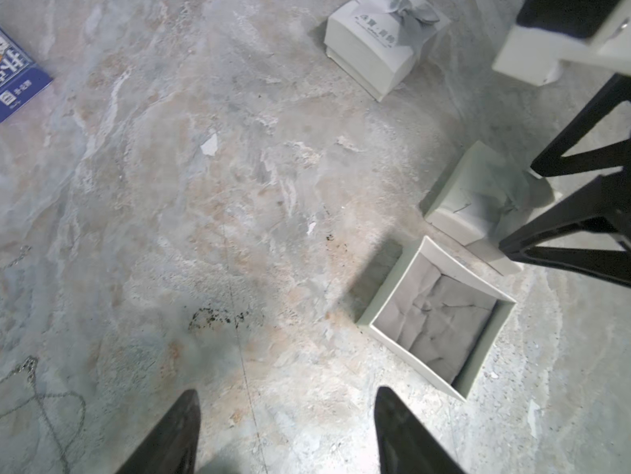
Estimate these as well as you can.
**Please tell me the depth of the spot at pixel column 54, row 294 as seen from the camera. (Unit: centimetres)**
18.6 cm

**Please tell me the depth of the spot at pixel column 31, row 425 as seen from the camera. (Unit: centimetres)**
16.5 cm

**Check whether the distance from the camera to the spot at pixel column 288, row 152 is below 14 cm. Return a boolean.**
false

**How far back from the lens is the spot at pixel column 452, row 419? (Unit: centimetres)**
20.2 cm

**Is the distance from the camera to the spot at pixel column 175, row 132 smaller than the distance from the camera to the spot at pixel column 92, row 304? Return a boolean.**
false

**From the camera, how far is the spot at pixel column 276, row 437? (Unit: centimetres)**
18.4 cm

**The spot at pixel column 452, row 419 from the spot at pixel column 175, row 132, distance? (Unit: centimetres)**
30.6 cm

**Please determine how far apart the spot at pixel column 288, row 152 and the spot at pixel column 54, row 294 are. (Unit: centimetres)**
21.4 cm

